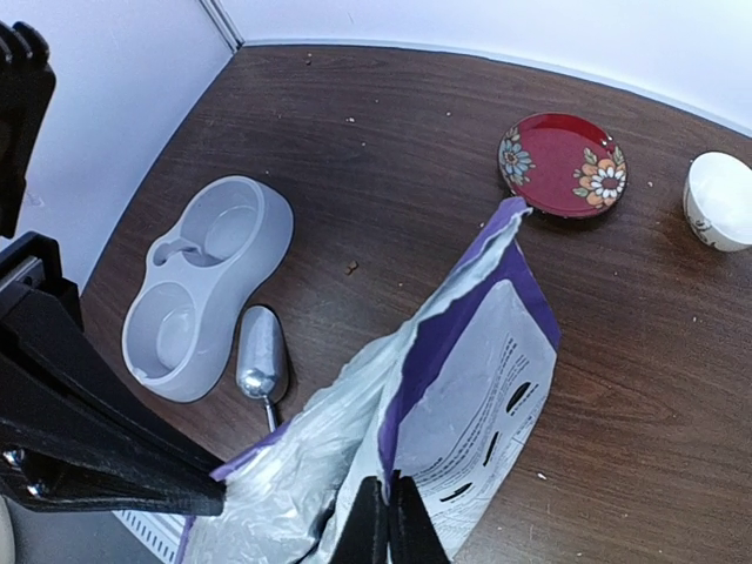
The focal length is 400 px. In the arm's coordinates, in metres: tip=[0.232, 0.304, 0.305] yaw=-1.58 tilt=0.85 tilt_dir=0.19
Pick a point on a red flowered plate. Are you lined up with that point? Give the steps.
Red flowered plate: pixel (559, 161)
Where the gripper would land if it went straight down: (457, 455)
Gap right in the picture ~ 0.154 m
Gap up in the picture ~ 0.315 m
Picture right, in the arm's axes = (cos(yaw), sin(yaw)) = (cos(-1.58), sin(-1.58)) = (-0.009, -1.000)
Picture up, in the arm's axes = (-sin(yaw), cos(yaw)) = (1.000, -0.009)
Move = gap right * picture right + gap up * picture up = 0.154 * (-0.009, -1.000) + 0.315 * (1.000, -0.009) = (0.314, -0.157) m
New position = tip + move = (0.232, 0.304) + (0.314, -0.157) = (0.546, 0.147) m
Distance to move = sqrt(0.314**2 + (-0.157)**2) = 0.351 m
Lined up (within 0.02 m)? 0.351 >= 0.02, so no
